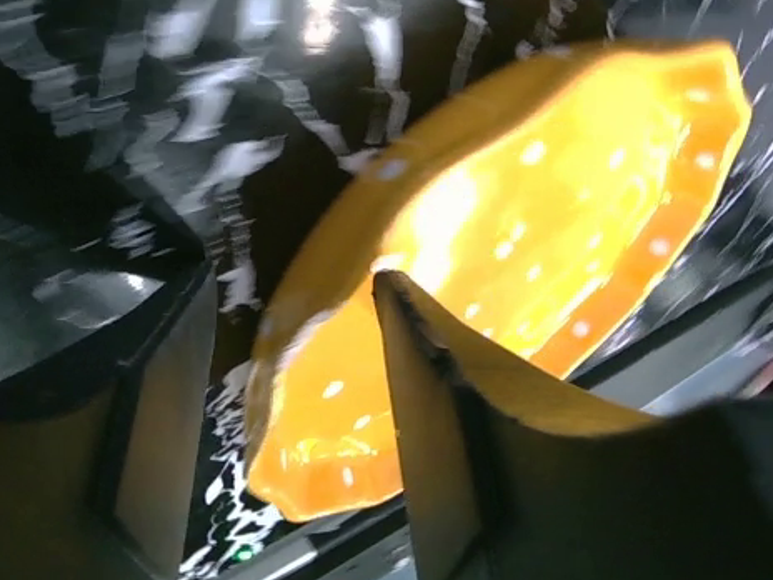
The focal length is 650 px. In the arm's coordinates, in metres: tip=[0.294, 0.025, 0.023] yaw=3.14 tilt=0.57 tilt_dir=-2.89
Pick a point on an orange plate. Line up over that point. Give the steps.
Orange plate: at (545, 195)
Where the gripper would land: (297, 285)
Gap right in the image ≈ 0.089 m
Gap up in the image ≈ -0.015 m (measured parallel to the ground, though from here the point appears above the landing spot)
Image right, in the arm's axes = (cos(yaw), sin(yaw)) = (cos(3.14), sin(3.14)) = (-1.000, 0.002)
Image up, in the arm's axes = (-sin(yaw), cos(yaw)) = (-0.002, -1.000)
Move = gap right · image right + gap up · image up = 0.089 · (-1.000, 0.002) + (-0.015) · (-0.002, -1.000) = (-0.089, 0.015) m
Target = tip + move = (0.294, 0.025) + (-0.089, 0.015) = (0.205, 0.040) m
Distance to move = √((-0.089)² + 0.015²) = 0.090 m
Lined up already (within 0.02 m)? 0.090 ≥ 0.02, so no
